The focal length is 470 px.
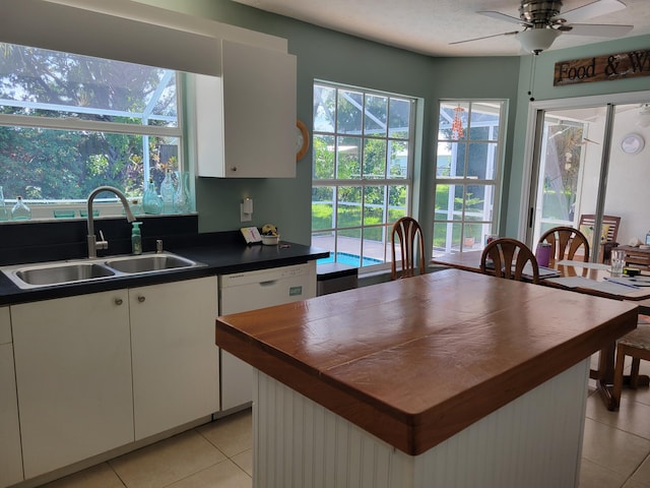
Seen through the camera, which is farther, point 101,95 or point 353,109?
point 353,109

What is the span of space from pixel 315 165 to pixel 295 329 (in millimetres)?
2698

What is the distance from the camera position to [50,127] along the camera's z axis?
247 centimetres

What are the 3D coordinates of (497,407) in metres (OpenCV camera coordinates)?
(0.38, 0.36, 1.02)

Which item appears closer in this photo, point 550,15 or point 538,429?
point 538,429

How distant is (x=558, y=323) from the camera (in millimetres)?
1388

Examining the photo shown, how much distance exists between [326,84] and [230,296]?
6.90 feet

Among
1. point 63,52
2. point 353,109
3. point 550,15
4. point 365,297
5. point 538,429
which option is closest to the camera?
point 538,429

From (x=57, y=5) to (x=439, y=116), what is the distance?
11.4 ft

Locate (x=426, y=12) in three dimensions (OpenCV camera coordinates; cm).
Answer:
(70, -160, 323)

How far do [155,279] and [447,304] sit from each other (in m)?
1.36

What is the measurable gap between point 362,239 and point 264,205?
1.23 meters

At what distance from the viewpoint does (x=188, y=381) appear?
7.86ft

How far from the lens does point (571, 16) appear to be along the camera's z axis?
264 centimetres

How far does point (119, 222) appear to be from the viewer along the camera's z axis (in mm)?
2648

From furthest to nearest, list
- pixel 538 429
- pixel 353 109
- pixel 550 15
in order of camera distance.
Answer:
1. pixel 353 109
2. pixel 550 15
3. pixel 538 429

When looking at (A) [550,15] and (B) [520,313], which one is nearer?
(B) [520,313]

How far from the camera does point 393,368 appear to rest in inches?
41.2

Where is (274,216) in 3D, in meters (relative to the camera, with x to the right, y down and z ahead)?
(-0.37, -0.21, 3.45)

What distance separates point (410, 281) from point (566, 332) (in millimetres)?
712

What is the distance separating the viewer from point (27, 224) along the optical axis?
2.36 m

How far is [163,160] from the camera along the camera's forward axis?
294 cm

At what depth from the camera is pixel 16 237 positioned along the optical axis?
7.65ft
